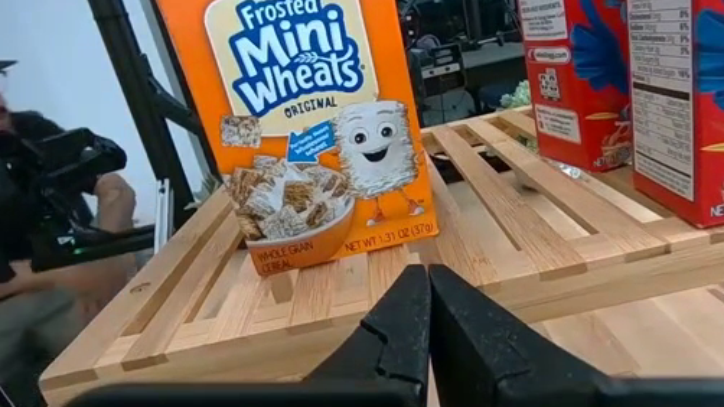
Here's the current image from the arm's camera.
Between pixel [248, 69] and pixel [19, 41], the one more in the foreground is pixel [248, 69].
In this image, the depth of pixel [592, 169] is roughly 20 centimetres.
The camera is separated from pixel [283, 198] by 18 centimetres.
